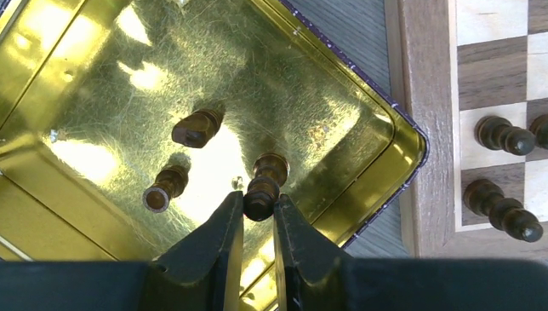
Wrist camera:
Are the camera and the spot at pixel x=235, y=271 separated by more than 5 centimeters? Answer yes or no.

Yes.

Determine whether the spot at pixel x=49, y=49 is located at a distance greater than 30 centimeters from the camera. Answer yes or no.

No.

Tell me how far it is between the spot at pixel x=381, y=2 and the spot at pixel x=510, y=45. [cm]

About 6.2 centimeters.

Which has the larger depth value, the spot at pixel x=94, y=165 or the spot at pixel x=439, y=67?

The spot at pixel x=94, y=165.

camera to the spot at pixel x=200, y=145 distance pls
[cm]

About 16.5 centimeters.

